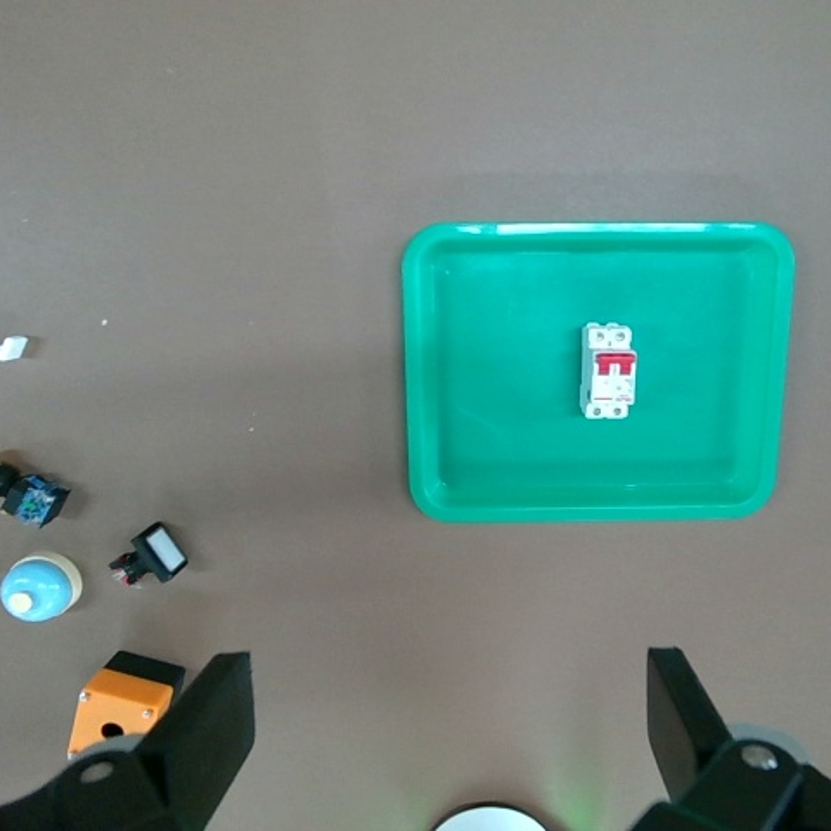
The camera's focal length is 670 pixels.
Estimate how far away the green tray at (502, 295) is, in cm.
58.8
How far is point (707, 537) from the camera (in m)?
0.65
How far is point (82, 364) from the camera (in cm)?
60.2
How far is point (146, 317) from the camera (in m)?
0.59
